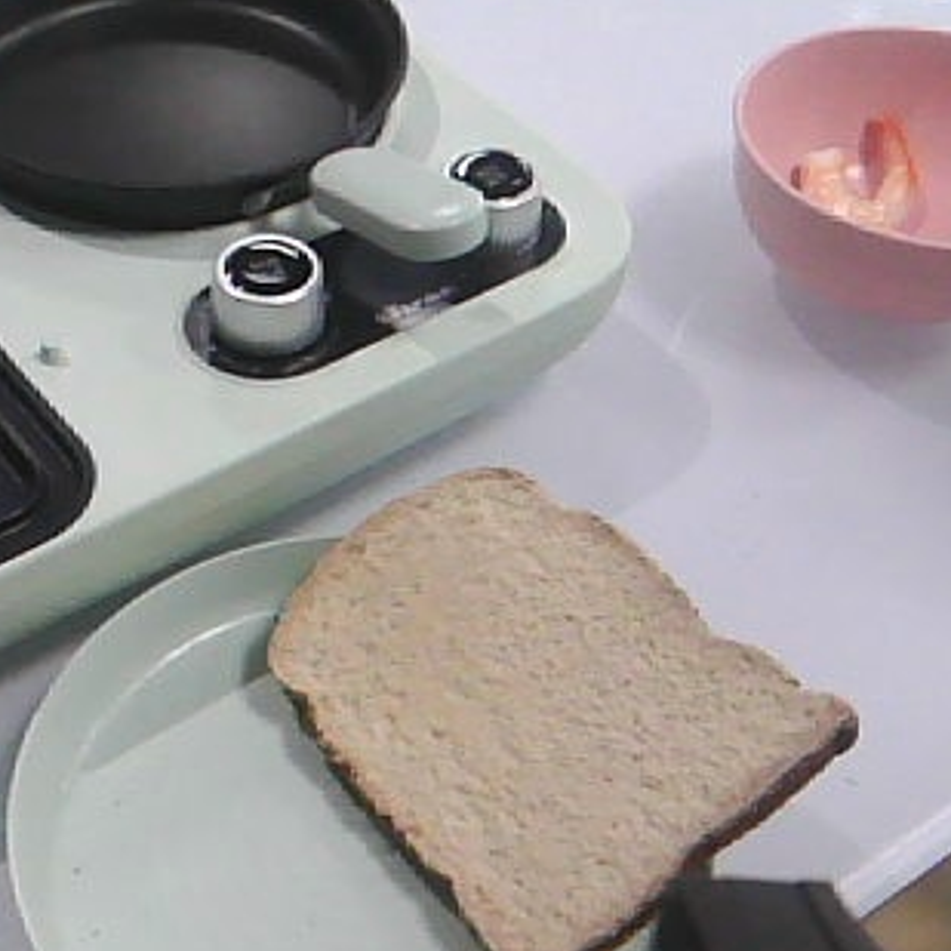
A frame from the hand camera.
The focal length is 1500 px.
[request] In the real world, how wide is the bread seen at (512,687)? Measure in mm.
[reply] 133 millimeters
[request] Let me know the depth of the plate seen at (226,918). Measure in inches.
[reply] 15.4 inches
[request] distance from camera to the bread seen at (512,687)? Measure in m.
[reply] 0.406 meters
